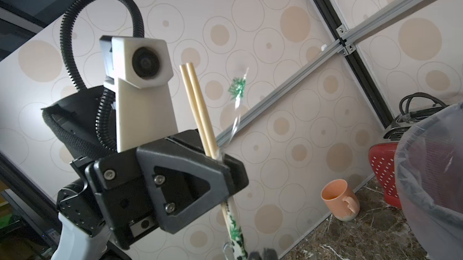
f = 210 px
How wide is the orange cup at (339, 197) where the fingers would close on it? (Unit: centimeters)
It measures about 8.4 centimeters.

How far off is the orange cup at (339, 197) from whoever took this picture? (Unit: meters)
Roughly 0.603 meters from the viewpoint.

